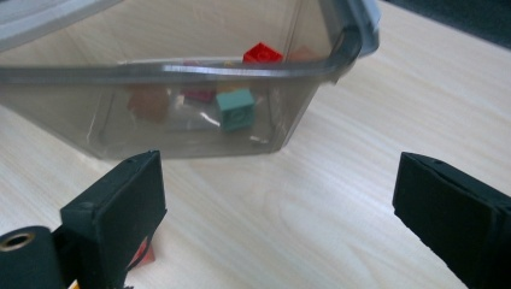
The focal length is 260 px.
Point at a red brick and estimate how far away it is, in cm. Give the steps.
Location: (262, 53)
Edge pixels: (245, 52), (280, 52)
Size in pixels = 280 - 245 = 35 px
Real size: about 3.9 cm
Distance = focal length * real size / size in pixels = 260 * 3.9 / 35 = 29.0 cm
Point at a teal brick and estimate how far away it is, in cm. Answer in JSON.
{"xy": [236, 108], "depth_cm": 17.0}
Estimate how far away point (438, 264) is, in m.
0.21
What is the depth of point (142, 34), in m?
0.28
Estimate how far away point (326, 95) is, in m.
0.29
